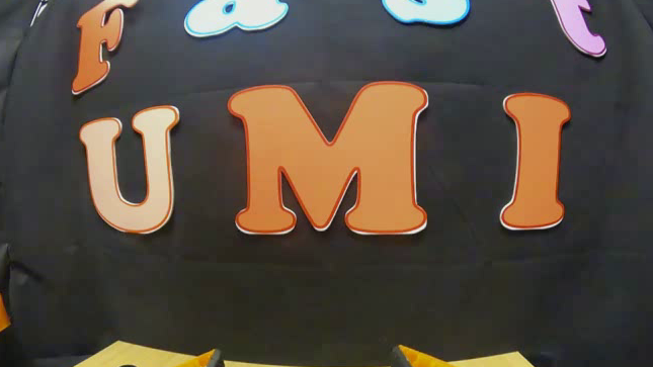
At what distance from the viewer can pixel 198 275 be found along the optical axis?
656 mm

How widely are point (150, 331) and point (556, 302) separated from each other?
106.5cm

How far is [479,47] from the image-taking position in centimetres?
56.9

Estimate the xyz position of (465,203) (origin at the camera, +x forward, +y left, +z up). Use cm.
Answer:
(59.2, -27.1, -3.9)

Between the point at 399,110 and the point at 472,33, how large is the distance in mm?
272

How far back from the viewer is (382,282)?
629 millimetres

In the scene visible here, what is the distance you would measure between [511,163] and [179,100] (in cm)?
70.0

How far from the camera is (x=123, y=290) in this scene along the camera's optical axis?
2.238ft

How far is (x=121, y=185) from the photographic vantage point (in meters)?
0.66

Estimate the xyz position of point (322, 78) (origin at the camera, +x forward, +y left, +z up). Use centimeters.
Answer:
(59.9, 0.5, 23.2)

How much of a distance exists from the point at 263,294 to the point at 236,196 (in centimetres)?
24.9

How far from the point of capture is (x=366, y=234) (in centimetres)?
61.3

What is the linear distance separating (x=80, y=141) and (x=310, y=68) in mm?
616

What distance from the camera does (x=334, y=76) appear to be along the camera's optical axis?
1.959 ft

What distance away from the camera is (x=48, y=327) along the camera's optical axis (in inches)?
26.41

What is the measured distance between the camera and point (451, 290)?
24.50 inches

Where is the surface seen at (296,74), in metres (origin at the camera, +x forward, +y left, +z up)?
(0.602, 0.055, 0.244)

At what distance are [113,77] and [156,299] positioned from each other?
0.65 metres
